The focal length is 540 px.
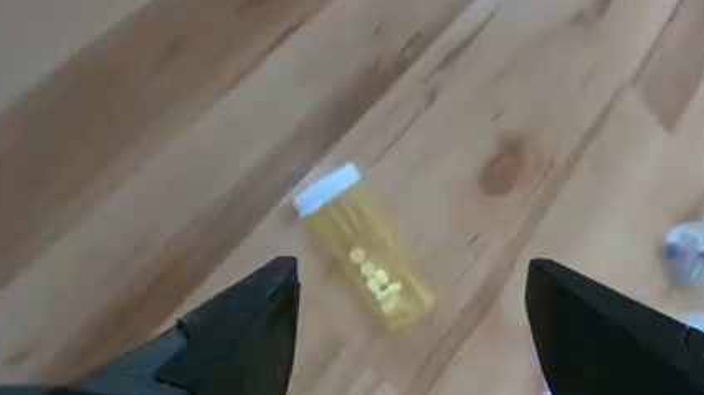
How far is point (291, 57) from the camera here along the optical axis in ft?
0.727

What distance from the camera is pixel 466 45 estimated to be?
9.97 inches

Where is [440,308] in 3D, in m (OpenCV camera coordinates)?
(0.038, 0.047, 0.229)

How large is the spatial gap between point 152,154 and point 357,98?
8.6cm

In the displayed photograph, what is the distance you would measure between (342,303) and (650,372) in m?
0.155

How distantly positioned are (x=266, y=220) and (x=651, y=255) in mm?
204

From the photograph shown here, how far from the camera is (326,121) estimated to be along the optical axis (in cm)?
22.3

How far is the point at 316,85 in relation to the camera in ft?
0.734

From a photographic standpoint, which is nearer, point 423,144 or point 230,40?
point 230,40

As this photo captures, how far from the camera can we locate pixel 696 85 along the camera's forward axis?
30.9cm

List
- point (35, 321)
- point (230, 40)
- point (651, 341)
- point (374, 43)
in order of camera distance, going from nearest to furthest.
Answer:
1. point (651, 341)
2. point (35, 321)
3. point (230, 40)
4. point (374, 43)

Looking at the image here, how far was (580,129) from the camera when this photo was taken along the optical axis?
271 mm

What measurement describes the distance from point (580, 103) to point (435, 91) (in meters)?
0.087

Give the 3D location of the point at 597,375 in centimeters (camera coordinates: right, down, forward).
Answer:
(3.7, 2.7, 7.9)

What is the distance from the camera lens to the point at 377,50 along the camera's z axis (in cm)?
23.6

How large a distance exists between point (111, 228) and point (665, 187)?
10.82 inches

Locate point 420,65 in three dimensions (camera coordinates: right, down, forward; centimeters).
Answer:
(3.1, -6.0, 24.3)

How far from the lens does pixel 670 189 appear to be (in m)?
0.288

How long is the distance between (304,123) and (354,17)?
0.055 meters

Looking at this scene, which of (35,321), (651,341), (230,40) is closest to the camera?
(651,341)

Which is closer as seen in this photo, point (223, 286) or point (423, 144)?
point (223, 286)

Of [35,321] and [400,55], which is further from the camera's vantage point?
[400,55]

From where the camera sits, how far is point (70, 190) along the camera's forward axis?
0.187 m
